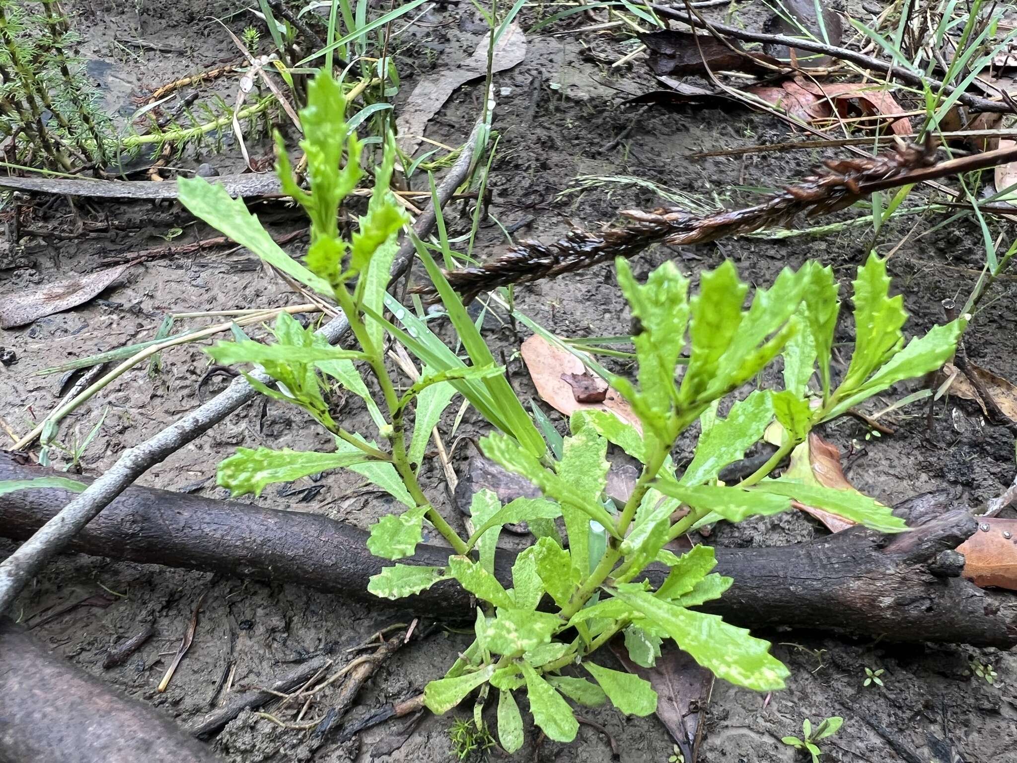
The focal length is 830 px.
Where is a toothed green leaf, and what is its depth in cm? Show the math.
Location: (277, 467)
Edge pixels: (216, 475), (365, 455)
Span in pixels = √((365 − 216)² + (475 − 455)²) = 150 px
Real span ≈ 4.0 cm
Depth = focal length × real span ÷ span in pixels = 830 × 4.0 ÷ 150 = 22.1 cm
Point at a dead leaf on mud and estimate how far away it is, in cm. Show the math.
Location: (834, 94)
Edge pixels: (747, 90), (901, 110)
Span in pixels = √((901 − 747)² + (110 − 90)²) = 155 px
Real span ≈ 9.1 cm
Depth = focal length × real span ÷ span in pixels = 830 × 9.1 ÷ 155 = 48.7 cm
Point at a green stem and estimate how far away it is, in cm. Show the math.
Location: (394, 418)
Edge pixels: (341, 284), (457, 553)
Span in pixels = √((457 − 341)² + (553 − 284)²) = 293 px
Real span ≈ 7.8 cm
Depth = focal length × real span ÷ span in pixels = 830 × 7.8 ÷ 293 = 22.1 cm
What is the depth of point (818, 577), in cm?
29.0
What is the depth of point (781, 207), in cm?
27.9
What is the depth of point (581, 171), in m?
0.48
